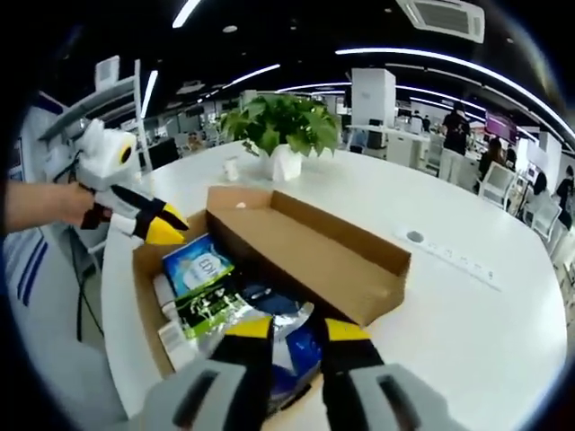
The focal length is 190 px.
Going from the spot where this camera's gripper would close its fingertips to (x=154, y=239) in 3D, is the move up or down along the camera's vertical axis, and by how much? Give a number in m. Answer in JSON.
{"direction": "up", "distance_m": 0.046}

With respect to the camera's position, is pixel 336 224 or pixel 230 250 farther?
pixel 336 224

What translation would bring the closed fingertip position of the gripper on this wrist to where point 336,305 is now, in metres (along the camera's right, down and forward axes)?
(0.023, 0.008, 0.021)

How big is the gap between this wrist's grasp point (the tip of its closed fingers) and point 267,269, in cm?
9.1

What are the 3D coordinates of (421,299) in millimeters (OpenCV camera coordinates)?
(193, 105, 229)

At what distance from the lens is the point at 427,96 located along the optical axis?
148.22 inches

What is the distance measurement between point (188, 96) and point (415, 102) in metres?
7.419

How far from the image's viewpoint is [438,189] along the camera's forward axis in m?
0.567

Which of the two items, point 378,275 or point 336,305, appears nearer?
point 336,305

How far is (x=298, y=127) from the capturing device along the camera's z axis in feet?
1.629

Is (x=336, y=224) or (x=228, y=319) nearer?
(x=228, y=319)

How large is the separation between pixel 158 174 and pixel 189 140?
4.532 metres

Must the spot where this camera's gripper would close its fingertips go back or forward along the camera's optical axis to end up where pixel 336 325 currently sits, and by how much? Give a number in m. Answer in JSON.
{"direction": "back", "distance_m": 0.031}

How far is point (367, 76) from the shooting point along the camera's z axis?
3491mm

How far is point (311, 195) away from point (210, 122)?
251.23 inches

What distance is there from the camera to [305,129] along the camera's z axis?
0.507m

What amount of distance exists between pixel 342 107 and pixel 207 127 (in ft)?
14.315

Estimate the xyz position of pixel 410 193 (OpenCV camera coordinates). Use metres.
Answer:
(0.374, -0.123, 0.531)

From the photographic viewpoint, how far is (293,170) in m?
0.616

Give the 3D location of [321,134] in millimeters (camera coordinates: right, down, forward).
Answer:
(74, -285, 501)

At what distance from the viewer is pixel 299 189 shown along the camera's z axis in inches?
21.91

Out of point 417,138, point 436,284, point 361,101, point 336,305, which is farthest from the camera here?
point 361,101

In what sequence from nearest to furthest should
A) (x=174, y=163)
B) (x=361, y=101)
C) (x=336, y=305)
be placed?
(x=336, y=305) < (x=174, y=163) < (x=361, y=101)

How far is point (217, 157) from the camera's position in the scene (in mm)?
1064

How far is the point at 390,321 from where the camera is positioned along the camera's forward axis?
0.211 meters

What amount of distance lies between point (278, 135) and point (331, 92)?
20.510 feet

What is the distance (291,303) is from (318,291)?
0.033 metres
